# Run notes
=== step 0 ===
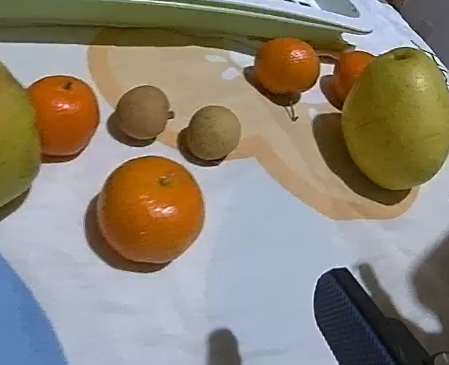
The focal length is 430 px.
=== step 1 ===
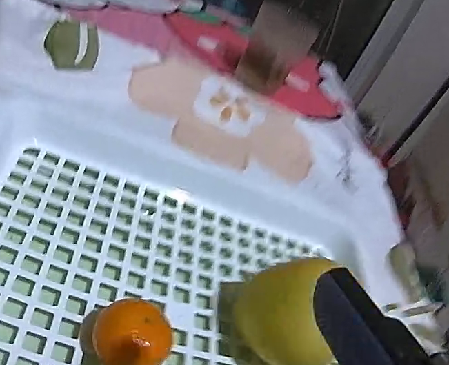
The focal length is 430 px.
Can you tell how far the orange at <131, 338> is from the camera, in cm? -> It's about 19.0 cm away.
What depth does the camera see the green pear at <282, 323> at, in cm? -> I'd say 22.3 cm.
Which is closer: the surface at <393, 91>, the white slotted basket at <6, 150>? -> That's the white slotted basket at <6, 150>.
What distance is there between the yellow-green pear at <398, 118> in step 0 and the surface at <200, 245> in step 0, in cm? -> The distance is about 11.4 cm.
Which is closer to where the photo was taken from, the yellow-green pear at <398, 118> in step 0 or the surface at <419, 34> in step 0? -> The yellow-green pear at <398, 118> in step 0 sits closer.
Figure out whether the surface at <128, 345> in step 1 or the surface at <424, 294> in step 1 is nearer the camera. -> Closer: the surface at <128, 345> in step 1
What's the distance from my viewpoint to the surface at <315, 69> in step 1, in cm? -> Depth: 78.0 cm.
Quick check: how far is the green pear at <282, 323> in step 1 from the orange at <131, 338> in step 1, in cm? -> Straight line: 8.2 cm.
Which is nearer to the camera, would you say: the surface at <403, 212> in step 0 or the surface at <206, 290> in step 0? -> the surface at <206, 290> in step 0
